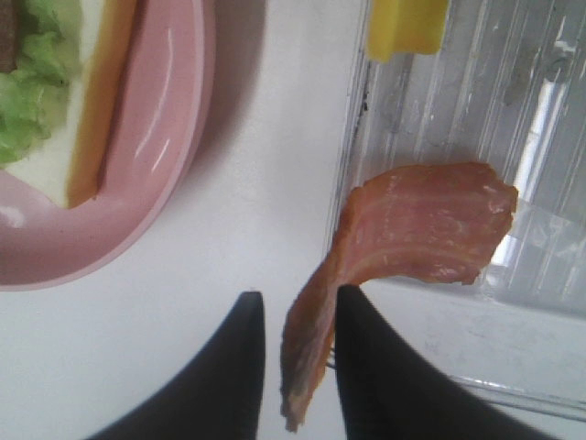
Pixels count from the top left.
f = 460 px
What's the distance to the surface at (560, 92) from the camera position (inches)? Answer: Approx. 6.3 in.
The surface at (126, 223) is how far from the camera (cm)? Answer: Approx. 18.3 cm.
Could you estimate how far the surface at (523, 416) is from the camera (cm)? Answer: Approx. 20.6 cm.
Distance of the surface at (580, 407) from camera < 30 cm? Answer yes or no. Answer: Yes.
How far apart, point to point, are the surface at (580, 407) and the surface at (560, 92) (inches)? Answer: Approx. 5.4 in.
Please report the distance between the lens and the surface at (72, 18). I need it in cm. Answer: Approx. 15.3 cm.
